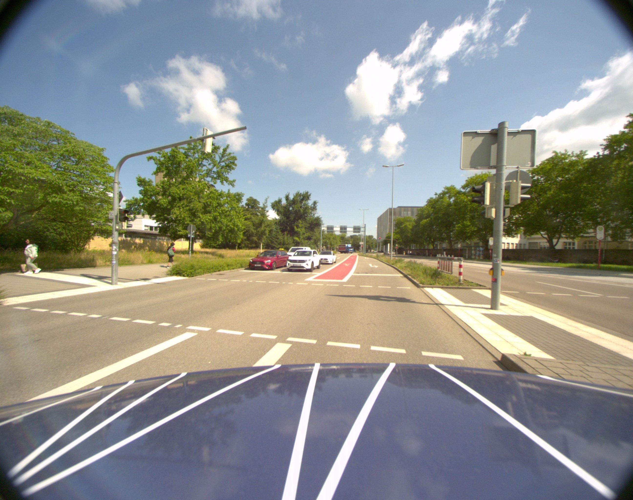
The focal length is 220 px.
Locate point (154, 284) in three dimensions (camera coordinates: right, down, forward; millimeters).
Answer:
(-7549, 1486, 10259)

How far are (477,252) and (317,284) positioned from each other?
42.0 meters

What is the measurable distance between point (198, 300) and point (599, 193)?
46.0 m

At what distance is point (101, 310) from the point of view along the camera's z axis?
6.18 metres

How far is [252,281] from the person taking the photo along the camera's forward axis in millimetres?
11408

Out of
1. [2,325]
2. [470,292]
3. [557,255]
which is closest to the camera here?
[2,325]

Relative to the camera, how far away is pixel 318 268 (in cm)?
1776

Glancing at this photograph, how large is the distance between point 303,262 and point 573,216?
129 ft

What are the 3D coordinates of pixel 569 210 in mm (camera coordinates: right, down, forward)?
(35186, -5812, 31014)

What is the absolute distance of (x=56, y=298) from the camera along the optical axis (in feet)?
24.2

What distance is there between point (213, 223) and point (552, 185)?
156ft

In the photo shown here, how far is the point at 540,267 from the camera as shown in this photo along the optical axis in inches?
883

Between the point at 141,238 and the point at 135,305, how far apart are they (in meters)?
29.8

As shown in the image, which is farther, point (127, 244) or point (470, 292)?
point (127, 244)

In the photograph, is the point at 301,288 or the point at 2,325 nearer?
the point at 2,325

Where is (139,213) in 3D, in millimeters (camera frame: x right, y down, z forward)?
(-20340, -4469, 25379)

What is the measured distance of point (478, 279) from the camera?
39.6ft

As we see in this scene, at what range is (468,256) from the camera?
167 ft

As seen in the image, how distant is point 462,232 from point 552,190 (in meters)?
13.5

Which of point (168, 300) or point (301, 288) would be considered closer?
point (168, 300)

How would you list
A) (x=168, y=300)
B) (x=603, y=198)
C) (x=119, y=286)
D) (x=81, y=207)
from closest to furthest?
(x=168, y=300)
(x=119, y=286)
(x=81, y=207)
(x=603, y=198)

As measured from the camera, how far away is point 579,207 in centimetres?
3025

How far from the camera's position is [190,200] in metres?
23.4
